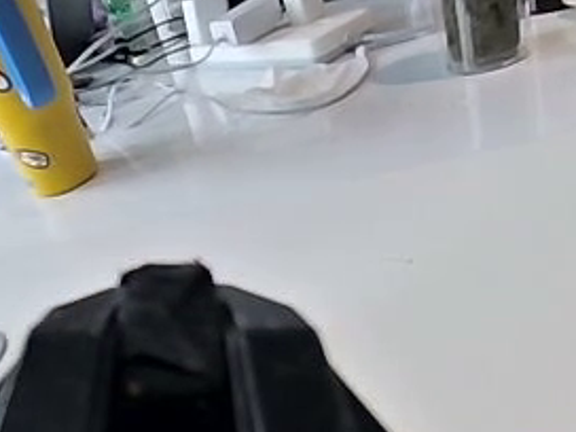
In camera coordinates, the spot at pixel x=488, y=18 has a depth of 512 mm.
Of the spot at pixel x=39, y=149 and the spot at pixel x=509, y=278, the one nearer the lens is the spot at pixel x=509, y=278.
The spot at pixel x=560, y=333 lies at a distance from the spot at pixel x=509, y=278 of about 40 mm.
